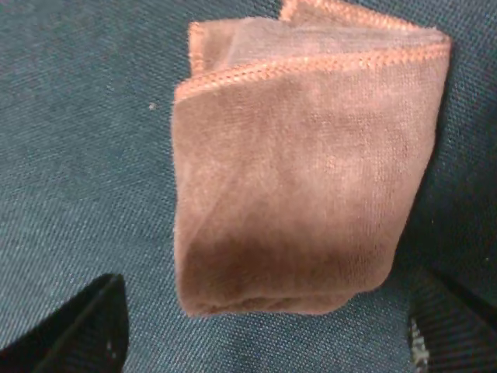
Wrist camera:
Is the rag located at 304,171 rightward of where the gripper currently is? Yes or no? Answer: Yes
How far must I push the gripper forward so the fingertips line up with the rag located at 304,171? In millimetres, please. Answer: 44mm
